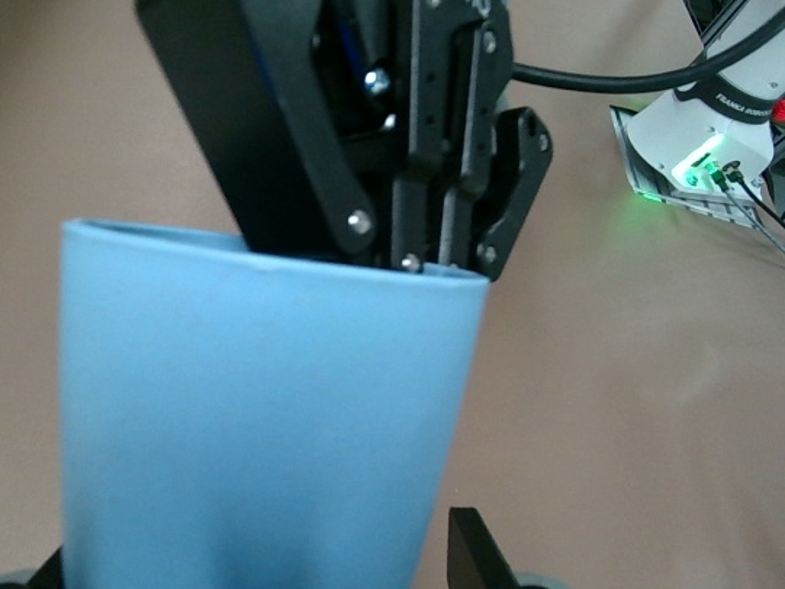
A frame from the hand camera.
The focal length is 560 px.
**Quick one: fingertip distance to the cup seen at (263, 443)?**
~8.0 centimeters

